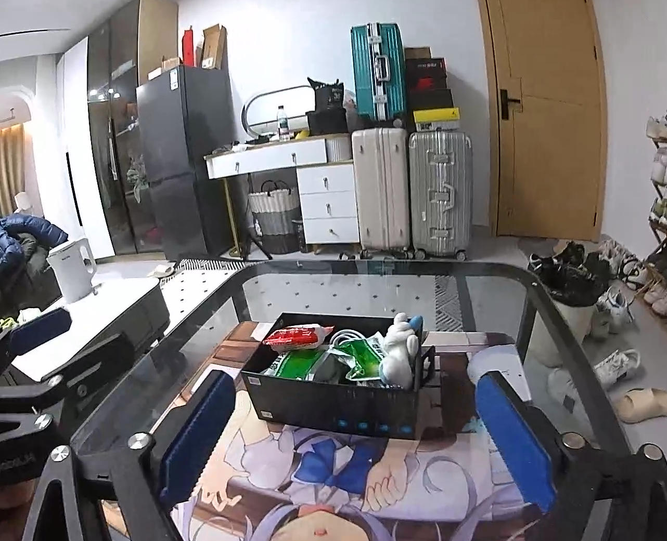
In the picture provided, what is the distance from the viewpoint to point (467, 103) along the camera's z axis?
5.843ft

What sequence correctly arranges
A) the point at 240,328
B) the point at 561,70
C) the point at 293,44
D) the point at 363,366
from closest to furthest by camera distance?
the point at 363,366 → the point at 240,328 → the point at 561,70 → the point at 293,44

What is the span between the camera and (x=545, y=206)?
188.7 centimetres

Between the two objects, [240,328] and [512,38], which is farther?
[512,38]

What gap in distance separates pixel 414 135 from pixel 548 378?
1529 millimetres

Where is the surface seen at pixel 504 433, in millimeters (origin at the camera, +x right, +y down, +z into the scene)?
(52, 50, 79)

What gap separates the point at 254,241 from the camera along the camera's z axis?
7.627 ft

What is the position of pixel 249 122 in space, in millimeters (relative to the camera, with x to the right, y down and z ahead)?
(-630, -1100, 2134)

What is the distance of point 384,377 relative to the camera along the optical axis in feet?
0.864

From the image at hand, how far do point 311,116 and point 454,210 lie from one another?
968mm

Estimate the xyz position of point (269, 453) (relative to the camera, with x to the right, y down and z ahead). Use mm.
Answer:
(-68, 185, 282)

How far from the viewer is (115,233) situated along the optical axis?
249.4 cm

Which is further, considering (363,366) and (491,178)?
(491,178)

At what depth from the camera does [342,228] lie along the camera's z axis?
190.4cm

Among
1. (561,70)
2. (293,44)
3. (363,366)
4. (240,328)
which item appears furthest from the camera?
(293,44)

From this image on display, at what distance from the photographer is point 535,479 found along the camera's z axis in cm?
5.7

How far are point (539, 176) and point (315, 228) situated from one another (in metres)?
1.589

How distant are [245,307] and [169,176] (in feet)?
5.953

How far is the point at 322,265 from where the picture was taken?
76.1cm

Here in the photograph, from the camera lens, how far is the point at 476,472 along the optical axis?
9.05 inches

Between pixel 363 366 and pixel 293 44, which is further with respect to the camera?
pixel 293 44

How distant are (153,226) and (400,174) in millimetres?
1972

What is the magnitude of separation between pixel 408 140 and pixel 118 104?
235.2 centimetres
